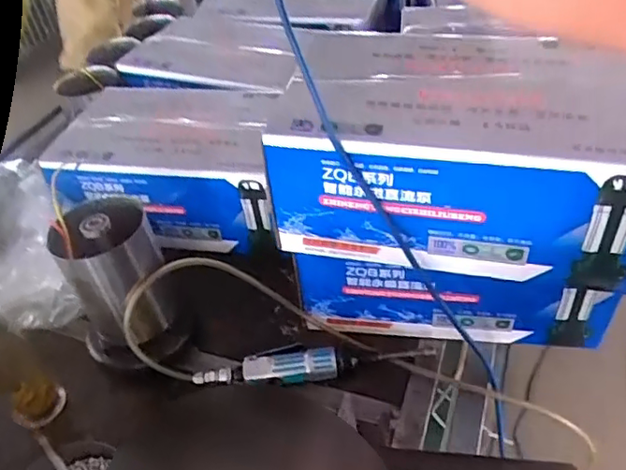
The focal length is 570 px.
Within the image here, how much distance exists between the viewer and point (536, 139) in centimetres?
57.1

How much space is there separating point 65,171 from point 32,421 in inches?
14.50

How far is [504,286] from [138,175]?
1.800 ft

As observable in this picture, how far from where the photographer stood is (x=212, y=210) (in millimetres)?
893

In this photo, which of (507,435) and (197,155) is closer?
(197,155)

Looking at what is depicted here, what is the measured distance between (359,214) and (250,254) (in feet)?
1.16

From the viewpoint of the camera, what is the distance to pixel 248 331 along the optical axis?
2.989 feet

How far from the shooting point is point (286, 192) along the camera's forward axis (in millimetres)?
632

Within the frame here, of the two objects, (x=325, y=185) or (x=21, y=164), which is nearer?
(x=325, y=185)

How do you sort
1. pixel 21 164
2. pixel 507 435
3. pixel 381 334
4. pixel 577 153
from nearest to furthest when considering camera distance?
pixel 577 153 → pixel 381 334 → pixel 21 164 → pixel 507 435

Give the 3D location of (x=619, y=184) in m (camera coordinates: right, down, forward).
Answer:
(0.278, -0.045, 0.519)

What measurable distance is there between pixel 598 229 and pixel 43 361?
739mm

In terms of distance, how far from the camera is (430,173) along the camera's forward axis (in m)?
0.56

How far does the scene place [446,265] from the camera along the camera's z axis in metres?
0.65

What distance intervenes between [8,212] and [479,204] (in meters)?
0.74

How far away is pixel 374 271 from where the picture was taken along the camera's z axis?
72.2 centimetres

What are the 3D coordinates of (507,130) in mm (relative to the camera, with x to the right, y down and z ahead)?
(189, -101, 557)

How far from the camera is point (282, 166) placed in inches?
23.63

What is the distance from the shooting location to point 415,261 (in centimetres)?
65.6

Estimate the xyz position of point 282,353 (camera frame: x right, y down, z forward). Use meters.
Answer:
(-0.041, 0.158, 0.768)

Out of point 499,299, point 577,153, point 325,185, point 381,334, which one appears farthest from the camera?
point 381,334

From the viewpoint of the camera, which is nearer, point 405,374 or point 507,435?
point 405,374

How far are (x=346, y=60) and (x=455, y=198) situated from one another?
0.889ft
